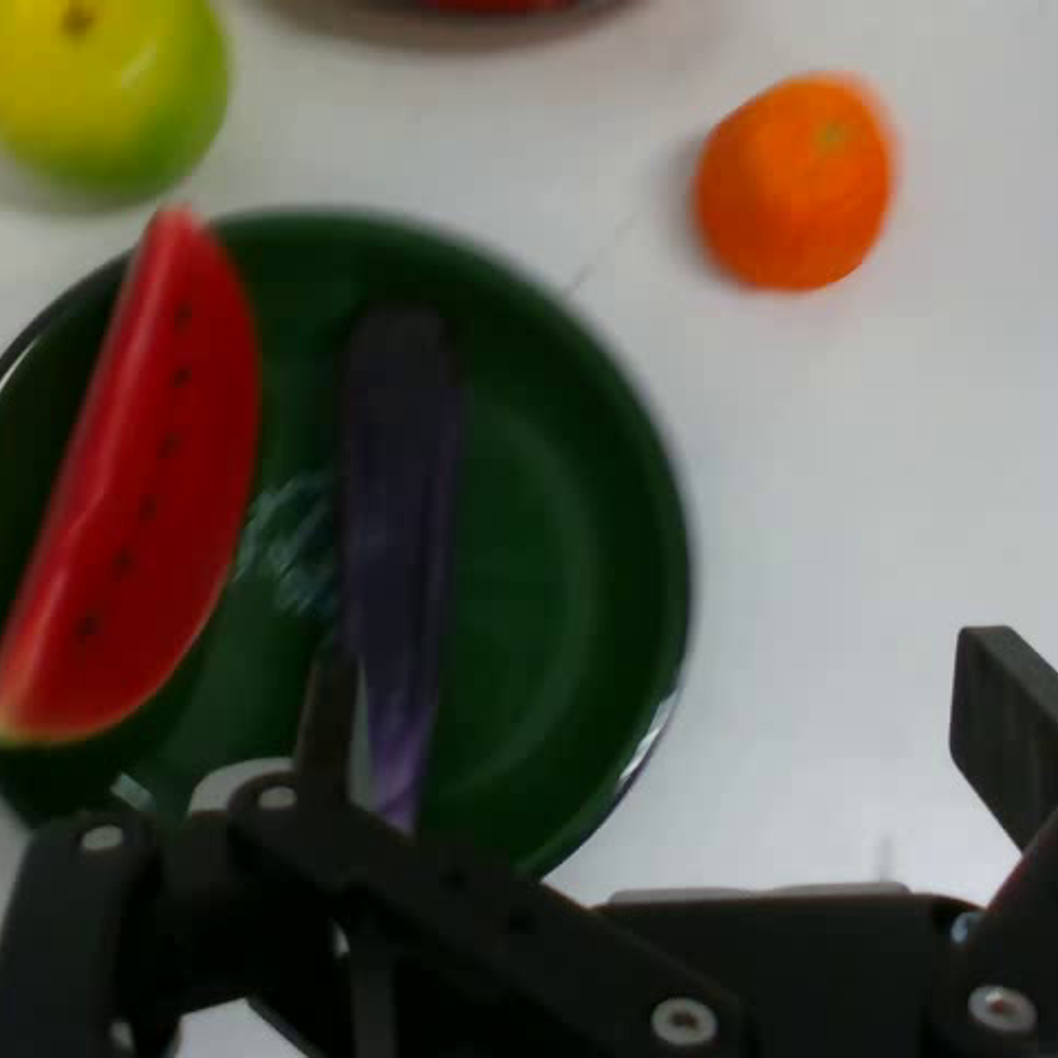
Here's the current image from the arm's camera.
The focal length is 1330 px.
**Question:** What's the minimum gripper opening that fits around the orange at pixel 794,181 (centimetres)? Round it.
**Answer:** 6

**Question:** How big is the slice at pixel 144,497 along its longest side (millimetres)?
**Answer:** 137

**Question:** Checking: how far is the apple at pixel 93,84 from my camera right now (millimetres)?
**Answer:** 373

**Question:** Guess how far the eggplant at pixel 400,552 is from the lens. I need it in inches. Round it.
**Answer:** 15

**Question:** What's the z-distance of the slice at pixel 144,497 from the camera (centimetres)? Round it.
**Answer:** 34

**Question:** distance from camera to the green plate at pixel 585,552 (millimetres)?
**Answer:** 403

